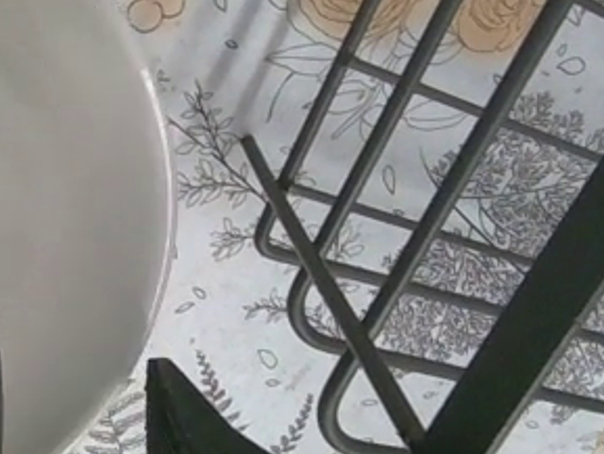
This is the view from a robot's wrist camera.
If I'm looking through this camera, how far away is the spot at (x=314, y=402)? [centimeters]
Answer:
27.5 cm.
Which is farther away in this picture, the spot at (x=331, y=99) or the spot at (x=498, y=220)?
Answer:
The spot at (x=498, y=220).
Camera-wise, the spot at (x=28, y=5) or the spot at (x=281, y=233), which is closer?
Answer:
The spot at (x=28, y=5).
What's the front-to-back distance from the spot at (x=132, y=298) to the spot at (x=168, y=42), relative to the camera? [centimeters]
Answer:
4.5 cm.
What distance is there between the spot at (x=498, y=220) and the spot at (x=314, y=402)? [centimeters]
Answer:
7.4 cm.
